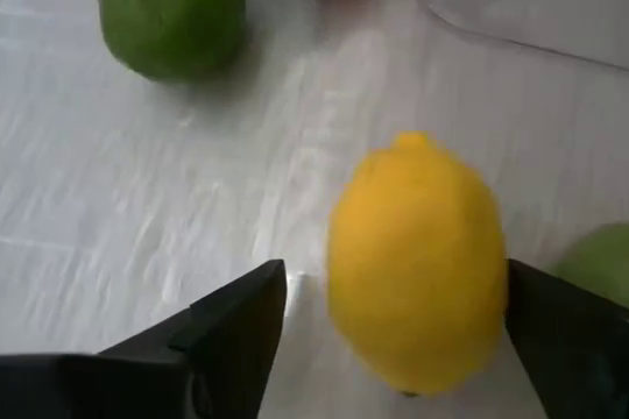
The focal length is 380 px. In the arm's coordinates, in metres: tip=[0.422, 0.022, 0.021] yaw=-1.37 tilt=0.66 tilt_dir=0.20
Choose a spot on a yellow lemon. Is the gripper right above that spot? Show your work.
Yellow lemon: at (417, 262)
Going straight down, the gripper lands at: (391, 279)
Offset right in the image ≈ 0.004 m
Offset up in the image ≈ -0.001 m
Image right, in the arm's axes = (cos(yaw), sin(yaw)) = (cos(-1.37), sin(-1.37)) = (0.199, -0.980)
Image up, in the arm's axes = (-sin(yaw), cos(yaw)) = (0.980, 0.199)
Move = offset right * image right + offset up * image up = 0.004 * (0.199, -0.980) + (-0.001) * (0.980, 0.199) = (0.000, -0.004) m
New position = tip + move = (0.422, 0.022) + (0.000, -0.004) = (0.422, 0.018) m
Length of the move = sqrt(0.000^2 + (-0.004)^2) = 0.004 m
Lined up (within 0.02 m)? 0.004 < 0.02, so yes
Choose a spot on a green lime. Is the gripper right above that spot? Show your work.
Green lime: at (171, 34)
Going straight down, the gripper lands at: (391, 279)
Offset right in the image ≈ -0.069 m
Offset up in the image ≈ 0.077 m
Image right, in the arm's axes = (cos(yaw), sin(yaw)) = (cos(-1.37), sin(-1.37)) = (0.199, -0.980)
Image up, in the arm's axes = (-sin(yaw), cos(yaw)) = (0.980, 0.199)
Move = offset right * image right + offset up * image up = -0.069 * (0.199, -0.980) + 0.077 * (0.980, 0.199) = (0.062, 0.083) m
New position = tip + move = (0.422, 0.022) + (0.062, 0.083) = (0.484, 0.105) m
Length of the move = sqrt(0.062^2 + 0.083^2) = 0.104 m
Lined up (within 0.02 m)? 0.104 >= 0.02, so no
